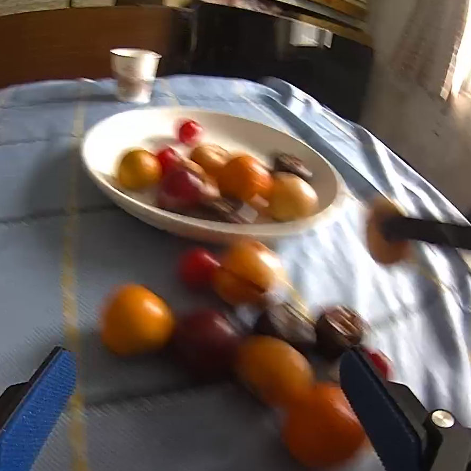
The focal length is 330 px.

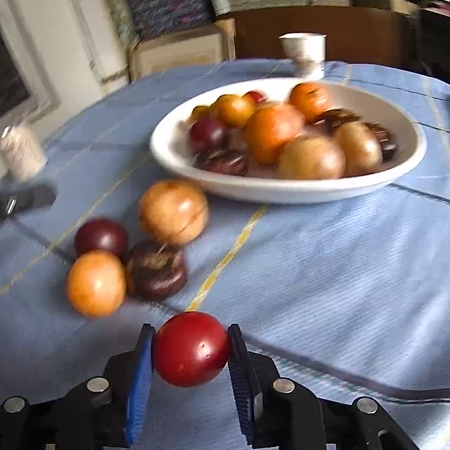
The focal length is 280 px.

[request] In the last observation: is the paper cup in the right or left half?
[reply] Right
